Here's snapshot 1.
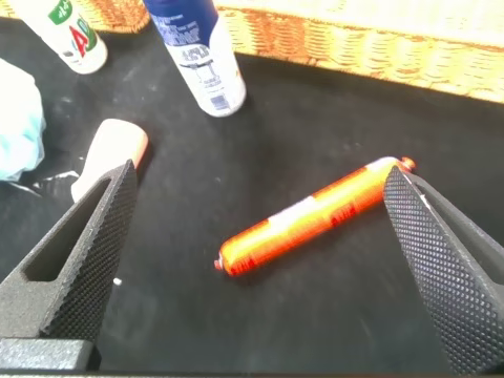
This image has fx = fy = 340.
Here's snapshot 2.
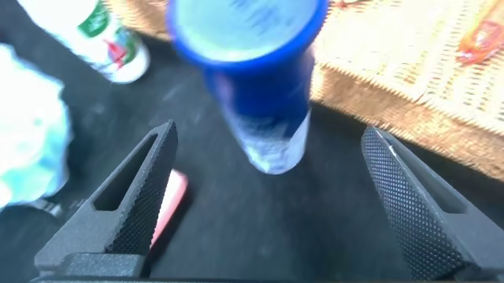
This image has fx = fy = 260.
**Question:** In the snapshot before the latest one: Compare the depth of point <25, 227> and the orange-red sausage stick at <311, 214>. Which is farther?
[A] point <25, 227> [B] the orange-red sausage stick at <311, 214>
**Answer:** [A] point <25, 227>

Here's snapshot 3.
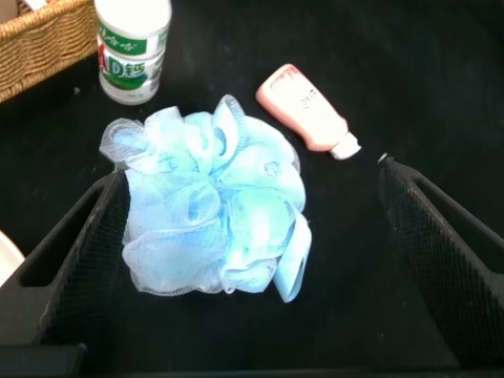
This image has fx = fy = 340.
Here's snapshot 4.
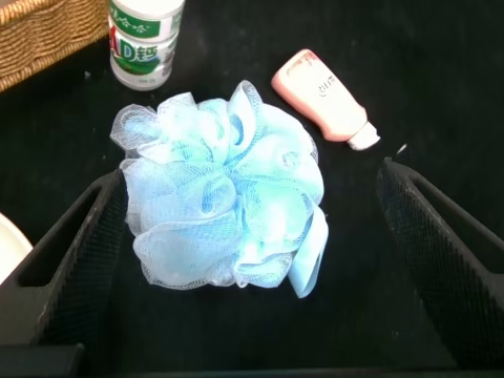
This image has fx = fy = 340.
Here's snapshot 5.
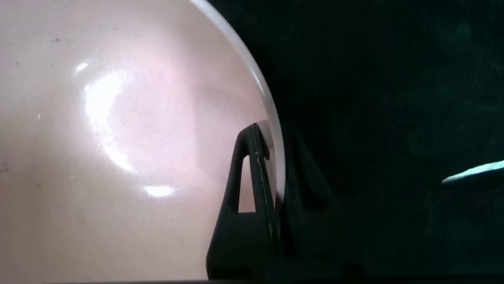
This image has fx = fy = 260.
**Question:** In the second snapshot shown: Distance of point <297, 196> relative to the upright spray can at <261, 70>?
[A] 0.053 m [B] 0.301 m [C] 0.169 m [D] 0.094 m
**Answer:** [C] 0.169 m

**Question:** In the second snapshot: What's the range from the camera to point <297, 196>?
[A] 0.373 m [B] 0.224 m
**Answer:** [B] 0.224 m

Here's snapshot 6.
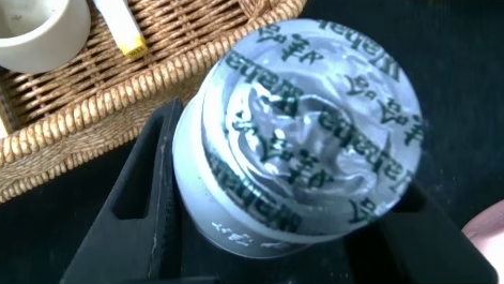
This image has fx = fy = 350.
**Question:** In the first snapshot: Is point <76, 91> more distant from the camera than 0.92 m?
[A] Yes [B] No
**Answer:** [B] No

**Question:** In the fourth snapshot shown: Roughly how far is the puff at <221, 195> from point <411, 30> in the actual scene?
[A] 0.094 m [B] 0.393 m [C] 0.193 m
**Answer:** [B] 0.393 m

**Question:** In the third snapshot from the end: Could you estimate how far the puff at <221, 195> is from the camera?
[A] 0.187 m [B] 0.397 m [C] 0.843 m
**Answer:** [A] 0.187 m

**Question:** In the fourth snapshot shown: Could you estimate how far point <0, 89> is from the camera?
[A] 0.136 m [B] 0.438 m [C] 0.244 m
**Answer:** [C] 0.244 m

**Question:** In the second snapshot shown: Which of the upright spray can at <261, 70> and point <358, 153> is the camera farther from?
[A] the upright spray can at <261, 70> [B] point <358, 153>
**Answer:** [B] point <358, 153>

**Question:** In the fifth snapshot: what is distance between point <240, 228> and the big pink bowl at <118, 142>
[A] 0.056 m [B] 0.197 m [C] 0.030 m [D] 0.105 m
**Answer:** [D] 0.105 m

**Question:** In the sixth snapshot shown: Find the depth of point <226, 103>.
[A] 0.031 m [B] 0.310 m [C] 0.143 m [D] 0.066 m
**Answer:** [D] 0.066 m

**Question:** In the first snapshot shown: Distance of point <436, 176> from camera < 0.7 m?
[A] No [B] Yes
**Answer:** [B] Yes

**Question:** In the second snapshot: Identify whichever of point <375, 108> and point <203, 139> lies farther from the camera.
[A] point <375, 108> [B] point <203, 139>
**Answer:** [B] point <203, 139>

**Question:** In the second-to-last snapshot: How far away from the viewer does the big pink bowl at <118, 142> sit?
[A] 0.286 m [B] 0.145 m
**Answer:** [B] 0.145 m

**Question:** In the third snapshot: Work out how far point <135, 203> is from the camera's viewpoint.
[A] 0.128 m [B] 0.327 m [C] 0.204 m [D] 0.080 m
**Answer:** [C] 0.204 m

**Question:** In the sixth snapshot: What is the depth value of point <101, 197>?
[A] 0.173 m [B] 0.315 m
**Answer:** [A] 0.173 m

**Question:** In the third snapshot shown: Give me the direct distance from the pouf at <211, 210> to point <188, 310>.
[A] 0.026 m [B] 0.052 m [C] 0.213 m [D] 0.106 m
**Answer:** [D] 0.106 m

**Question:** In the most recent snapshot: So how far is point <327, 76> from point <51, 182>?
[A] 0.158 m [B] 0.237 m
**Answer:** [A] 0.158 m

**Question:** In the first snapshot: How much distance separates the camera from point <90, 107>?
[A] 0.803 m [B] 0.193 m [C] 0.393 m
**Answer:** [C] 0.393 m

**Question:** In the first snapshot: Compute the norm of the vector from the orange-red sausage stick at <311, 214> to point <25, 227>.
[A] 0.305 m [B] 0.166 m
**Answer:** [A] 0.305 m

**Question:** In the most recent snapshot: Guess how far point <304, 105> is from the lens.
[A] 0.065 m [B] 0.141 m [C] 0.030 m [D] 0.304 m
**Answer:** [A] 0.065 m

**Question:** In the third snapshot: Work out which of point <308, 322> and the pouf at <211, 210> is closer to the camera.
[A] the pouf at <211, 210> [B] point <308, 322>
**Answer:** [A] the pouf at <211, 210>

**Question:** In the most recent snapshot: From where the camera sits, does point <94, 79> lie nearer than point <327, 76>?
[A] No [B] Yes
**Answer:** [A] No

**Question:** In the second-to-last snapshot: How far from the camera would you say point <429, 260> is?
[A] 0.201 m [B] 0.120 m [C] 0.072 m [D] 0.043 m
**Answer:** [A] 0.201 m

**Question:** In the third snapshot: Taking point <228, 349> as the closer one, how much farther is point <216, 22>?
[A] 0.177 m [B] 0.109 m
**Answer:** [B] 0.109 m

